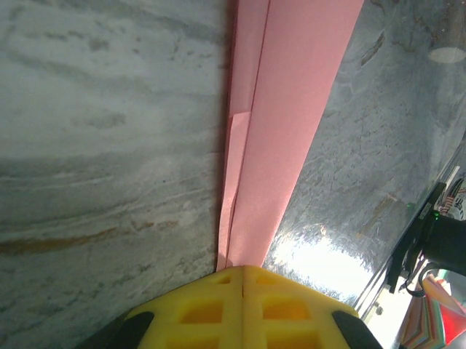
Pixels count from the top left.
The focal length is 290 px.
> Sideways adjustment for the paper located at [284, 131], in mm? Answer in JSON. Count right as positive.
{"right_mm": 13}
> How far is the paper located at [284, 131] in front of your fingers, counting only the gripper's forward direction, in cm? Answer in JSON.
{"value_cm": 1.5}
